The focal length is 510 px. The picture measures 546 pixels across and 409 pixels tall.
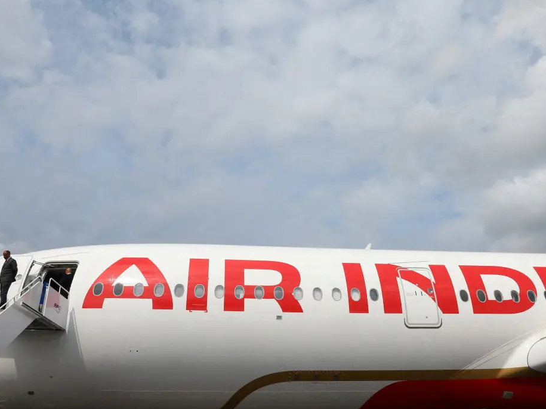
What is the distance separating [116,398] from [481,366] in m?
7.08

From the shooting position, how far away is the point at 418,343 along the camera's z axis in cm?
994

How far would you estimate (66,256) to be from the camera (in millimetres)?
10548

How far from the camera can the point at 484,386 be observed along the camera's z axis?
10.1 m

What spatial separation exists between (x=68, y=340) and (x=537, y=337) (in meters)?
9.16

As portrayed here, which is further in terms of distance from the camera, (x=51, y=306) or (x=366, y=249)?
(x=366, y=249)

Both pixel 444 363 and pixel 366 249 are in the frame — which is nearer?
pixel 444 363

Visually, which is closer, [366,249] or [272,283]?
[272,283]

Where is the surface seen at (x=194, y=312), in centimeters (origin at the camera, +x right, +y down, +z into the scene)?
(-145, 201, 954)

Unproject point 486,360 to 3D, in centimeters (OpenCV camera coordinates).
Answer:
(426, 312, 1012)

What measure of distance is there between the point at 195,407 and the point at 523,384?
648cm

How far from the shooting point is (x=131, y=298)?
9573mm

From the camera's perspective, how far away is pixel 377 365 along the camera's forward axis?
976 centimetres

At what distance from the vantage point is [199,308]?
9.57 metres

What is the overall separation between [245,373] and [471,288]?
505 cm

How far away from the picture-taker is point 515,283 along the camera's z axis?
36.0ft

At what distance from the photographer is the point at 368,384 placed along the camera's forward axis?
9.85m

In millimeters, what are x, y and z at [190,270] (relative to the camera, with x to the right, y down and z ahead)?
(-1626, 1310, 10075)

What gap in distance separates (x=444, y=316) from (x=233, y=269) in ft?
14.3

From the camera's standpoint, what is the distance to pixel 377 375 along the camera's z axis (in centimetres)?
982

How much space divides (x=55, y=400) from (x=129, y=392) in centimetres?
133
